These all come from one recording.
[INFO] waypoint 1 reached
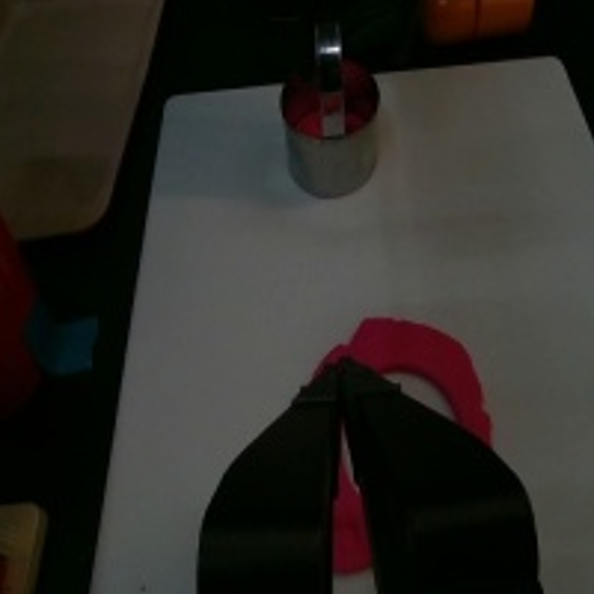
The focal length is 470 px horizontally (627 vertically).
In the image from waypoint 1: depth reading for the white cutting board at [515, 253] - 26.7 cm.
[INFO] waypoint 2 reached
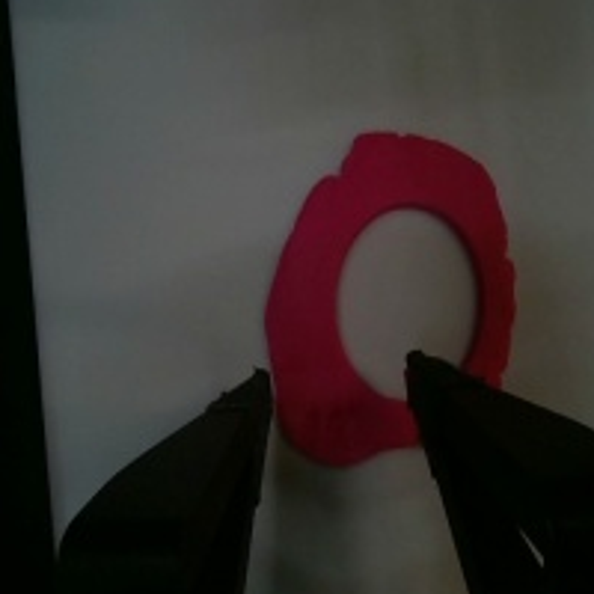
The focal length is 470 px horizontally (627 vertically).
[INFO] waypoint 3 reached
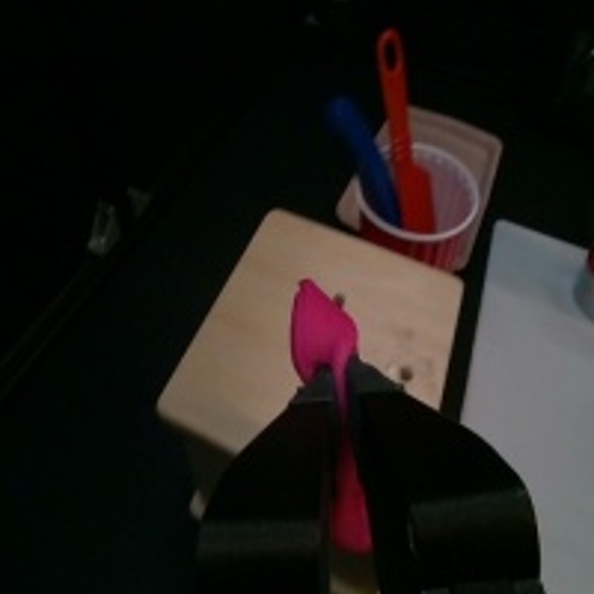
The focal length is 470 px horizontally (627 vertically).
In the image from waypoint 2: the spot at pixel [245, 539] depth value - 11.5 cm.
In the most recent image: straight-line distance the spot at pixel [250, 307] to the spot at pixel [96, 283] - 27.1 cm.
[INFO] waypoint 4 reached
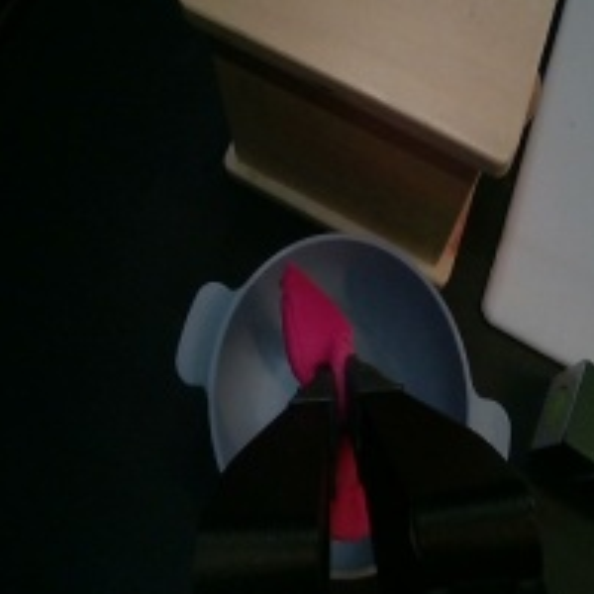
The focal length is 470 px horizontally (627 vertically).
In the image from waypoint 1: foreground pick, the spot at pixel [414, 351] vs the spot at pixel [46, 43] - The spot at pixel [414, 351].
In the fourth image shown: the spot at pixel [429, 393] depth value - 26.6 cm.
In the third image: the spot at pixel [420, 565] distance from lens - 6.9 cm.
